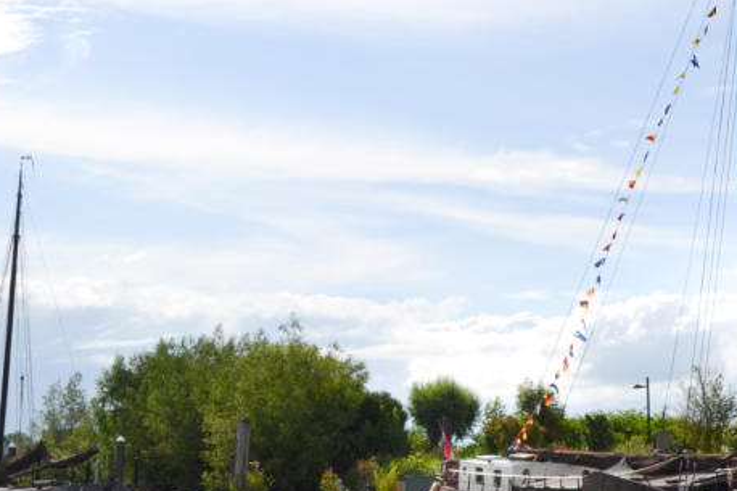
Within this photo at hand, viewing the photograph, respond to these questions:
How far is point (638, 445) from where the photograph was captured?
5715cm

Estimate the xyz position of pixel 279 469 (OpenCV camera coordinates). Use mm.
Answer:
(-4818, 12189, 67780)

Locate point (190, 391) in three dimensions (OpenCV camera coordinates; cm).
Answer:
(-1110, 918, 7835)

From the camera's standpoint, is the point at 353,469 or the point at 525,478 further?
the point at 353,469

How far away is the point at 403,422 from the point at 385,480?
16.8 meters

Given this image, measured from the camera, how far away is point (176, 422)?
76516 millimetres

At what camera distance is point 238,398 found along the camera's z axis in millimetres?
69348

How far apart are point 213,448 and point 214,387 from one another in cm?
358

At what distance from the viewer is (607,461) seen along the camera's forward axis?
145ft

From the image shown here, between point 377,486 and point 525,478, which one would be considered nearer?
point 525,478

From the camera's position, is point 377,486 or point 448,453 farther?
point 377,486

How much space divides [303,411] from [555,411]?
46.0 feet

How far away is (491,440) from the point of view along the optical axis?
237ft

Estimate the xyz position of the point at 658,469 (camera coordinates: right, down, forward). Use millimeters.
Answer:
(9555, 7375, 39889)

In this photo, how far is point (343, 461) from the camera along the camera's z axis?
228ft

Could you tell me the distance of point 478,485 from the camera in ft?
155

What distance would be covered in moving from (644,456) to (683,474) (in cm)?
343

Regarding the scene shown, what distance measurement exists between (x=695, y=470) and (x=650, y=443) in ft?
75.1

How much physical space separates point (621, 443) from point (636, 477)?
23.3 m

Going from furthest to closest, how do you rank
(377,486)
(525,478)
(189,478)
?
(189,478) > (377,486) > (525,478)

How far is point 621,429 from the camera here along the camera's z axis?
71.2 m

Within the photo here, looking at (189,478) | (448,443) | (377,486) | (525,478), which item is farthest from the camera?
(189,478)

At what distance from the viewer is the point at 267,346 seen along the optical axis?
72.7 m
